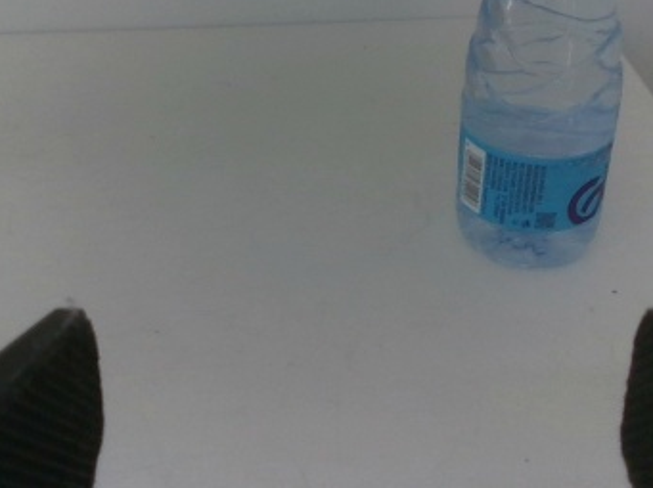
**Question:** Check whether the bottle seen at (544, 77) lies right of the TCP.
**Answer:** Yes.

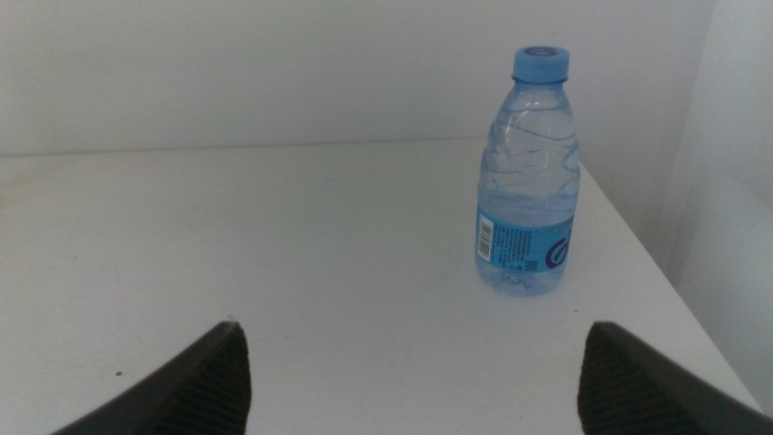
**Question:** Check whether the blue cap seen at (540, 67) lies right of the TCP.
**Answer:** Yes.

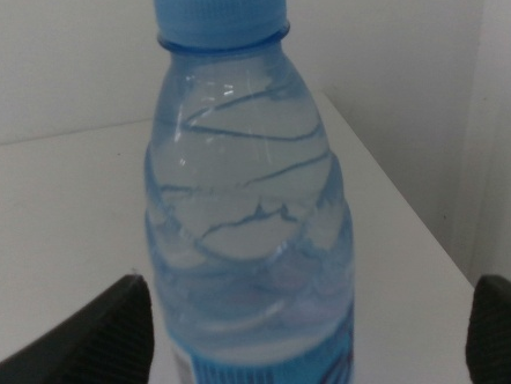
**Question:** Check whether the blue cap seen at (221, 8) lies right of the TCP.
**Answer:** No.

